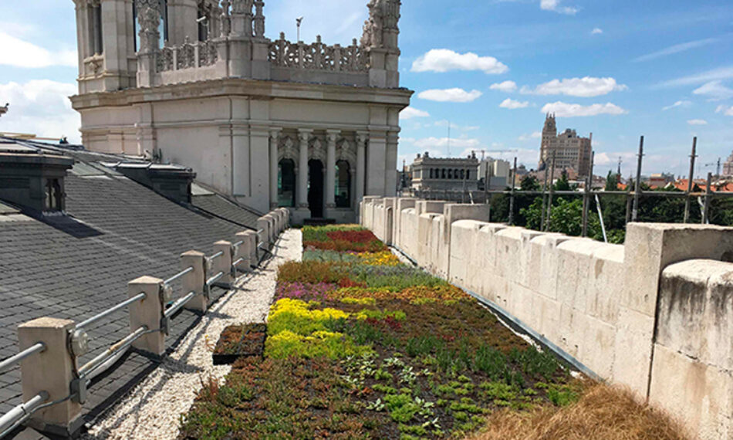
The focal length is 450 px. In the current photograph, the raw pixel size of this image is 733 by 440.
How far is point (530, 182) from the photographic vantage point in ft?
181

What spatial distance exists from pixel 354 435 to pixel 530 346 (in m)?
3.97

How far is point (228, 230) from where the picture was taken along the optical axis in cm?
1880

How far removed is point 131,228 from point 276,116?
1812cm

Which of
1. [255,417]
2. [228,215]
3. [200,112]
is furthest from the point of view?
[200,112]

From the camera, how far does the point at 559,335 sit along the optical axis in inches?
310

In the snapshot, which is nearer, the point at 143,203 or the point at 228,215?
the point at 143,203

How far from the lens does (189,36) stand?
34938 millimetres

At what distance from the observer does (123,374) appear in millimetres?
6742

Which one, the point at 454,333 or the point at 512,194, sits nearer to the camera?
the point at 454,333

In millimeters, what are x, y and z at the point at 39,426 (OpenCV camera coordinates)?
(-3748, 2367, 5152)

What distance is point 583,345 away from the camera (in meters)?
7.18

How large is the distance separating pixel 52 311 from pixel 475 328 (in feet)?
24.7

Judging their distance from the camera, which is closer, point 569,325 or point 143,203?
point 569,325

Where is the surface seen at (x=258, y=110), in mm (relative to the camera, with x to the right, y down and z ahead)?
(-7023, -7124, 29312)

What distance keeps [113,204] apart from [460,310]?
11.8 meters

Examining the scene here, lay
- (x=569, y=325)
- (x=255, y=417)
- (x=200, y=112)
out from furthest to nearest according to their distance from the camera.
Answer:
1. (x=200, y=112)
2. (x=569, y=325)
3. (x=255, y=417)

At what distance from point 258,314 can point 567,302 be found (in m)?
6.68

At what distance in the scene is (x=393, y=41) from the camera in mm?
31406

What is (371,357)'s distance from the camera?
7715 mm

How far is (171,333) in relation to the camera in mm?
8695

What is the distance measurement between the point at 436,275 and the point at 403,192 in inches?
1865

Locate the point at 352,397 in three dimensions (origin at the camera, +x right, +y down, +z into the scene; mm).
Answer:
(-191, 2510, 6367)
